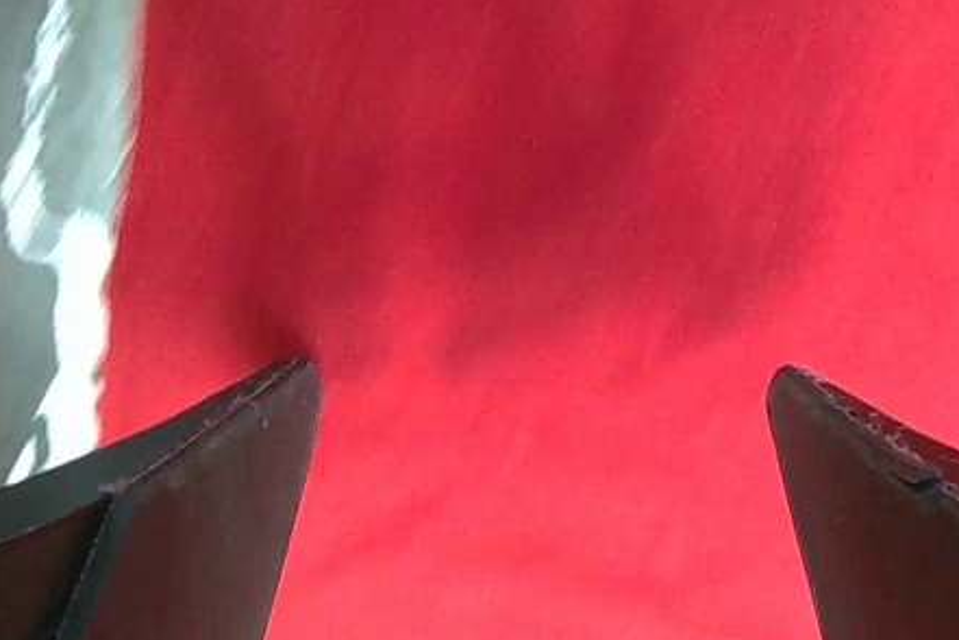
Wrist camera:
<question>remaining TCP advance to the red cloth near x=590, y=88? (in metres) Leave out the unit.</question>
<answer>0.027</answer>
